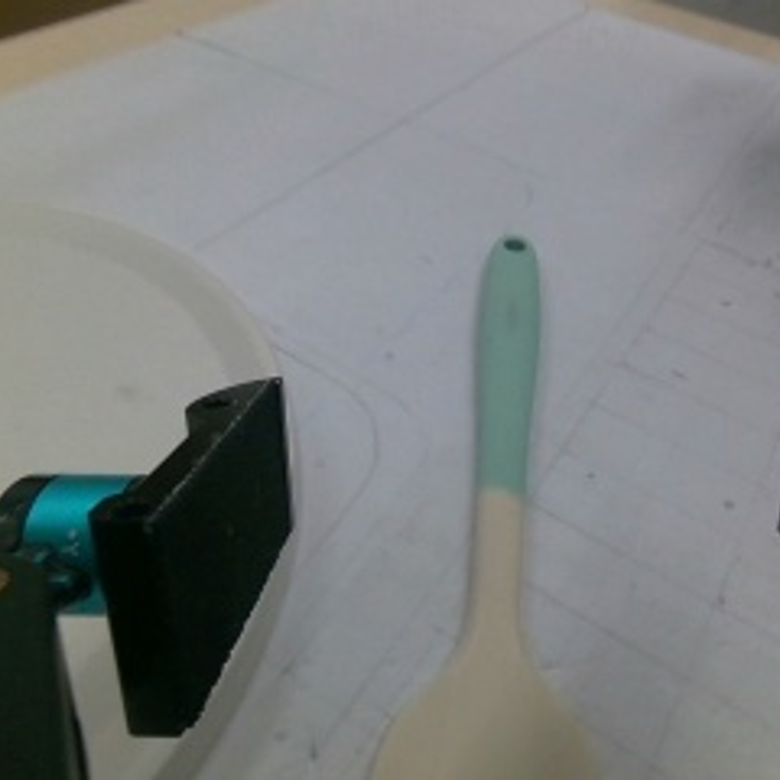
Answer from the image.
Operator: Hooking the mint-green handle and towing it rightward across the picture would take it which way, away from the centre or toward the centre?
A) toward the centre B) away from the centre
Robot: B
Operator: The mint-green handle lands on which side, right or left, if the image is flipped top-to-bottom?
A) left B) right
Robot: B
